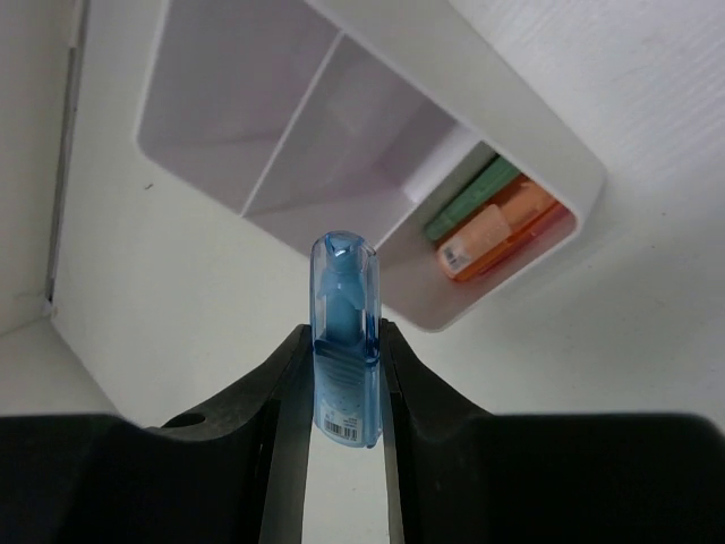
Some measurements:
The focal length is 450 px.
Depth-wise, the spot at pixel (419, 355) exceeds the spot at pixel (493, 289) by 131 millimeters.
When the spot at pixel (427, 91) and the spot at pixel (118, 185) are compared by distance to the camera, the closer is the spot at pixel (427, 91).
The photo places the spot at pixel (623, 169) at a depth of 207 millimeters.
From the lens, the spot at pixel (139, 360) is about 616 millimeters away.
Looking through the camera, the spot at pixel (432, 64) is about 155 millimeters away.
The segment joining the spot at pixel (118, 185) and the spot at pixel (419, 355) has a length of 363 millimeters.
